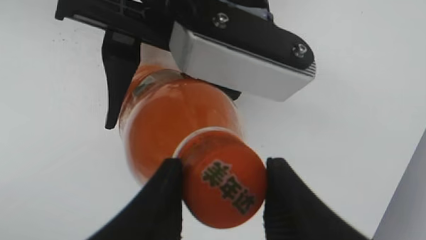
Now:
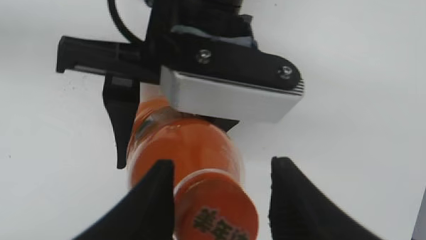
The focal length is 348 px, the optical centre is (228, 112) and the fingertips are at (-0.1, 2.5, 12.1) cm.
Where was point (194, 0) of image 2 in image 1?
out of view
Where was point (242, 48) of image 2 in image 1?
[258, 19]
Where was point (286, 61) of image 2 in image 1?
[300, 40]
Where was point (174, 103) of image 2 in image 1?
[184, 64]
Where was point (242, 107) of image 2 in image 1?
[252, 79]
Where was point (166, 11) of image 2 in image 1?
out of view
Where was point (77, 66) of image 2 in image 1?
[77, 16]
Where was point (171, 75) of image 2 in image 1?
[184, 34]
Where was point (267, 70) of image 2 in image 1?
[282, 45]
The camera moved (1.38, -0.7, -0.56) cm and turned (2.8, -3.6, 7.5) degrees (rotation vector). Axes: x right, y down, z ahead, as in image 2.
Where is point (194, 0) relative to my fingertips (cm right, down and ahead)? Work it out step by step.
Match in image 1: out of view, so can't triangulate
Depth ~ 20.8 cm
Right of the camera = (x - centre x) * depth / focal length = (194 - 228) * 20.8 / 348 = -2.0 cm
Down from the camera = (y - centre y) * depth / focal length = (0 - 112) * 20.8 / 348 = -6.7 cm
Offset = (right, down, depth) - fingertips = (-2.0, -6.7, 20.8) - (-0.1, 2.5, 12.1) = (-1.9, -9.2, 8.7) cm
Is that point where the fingertips would close? no
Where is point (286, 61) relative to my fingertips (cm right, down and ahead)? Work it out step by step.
Match in image 1: (300, 40)
Lens distortion: small
With the camera's turn undone = (300, 40) rotated by (-2.8, 3.6, -7.5) degrees = (313, 46)
Parallax in x = 313 - 286 = 27 px
Pixels from centre = 313 - 228 = 85 px
Depth = (focal length * move right - pixels from centre * move ahead) / parallax = (348 * 1.38 - 85 * (-0.56)) / 27 = (480.24 - (-47.6)) / 27 = 527.84 / 27 = 19.5 cm
Right of the camera = (x - centre x) * depth / focal length = (286 - 228) * 19.5 / 348 = 3.2 cm
Down from the camera = (y - centre y) * depth / focal length = (61 - 112) * 19.5 / 348 = -2.9 cm
Offset = (right, down, depth) - fingertips = (3.2, -2.9, 19.5) - (-0.1, 2.5, 12.1) = (3.3, -5.4, 7.4) cm
Is that point where the fingertips would close? no
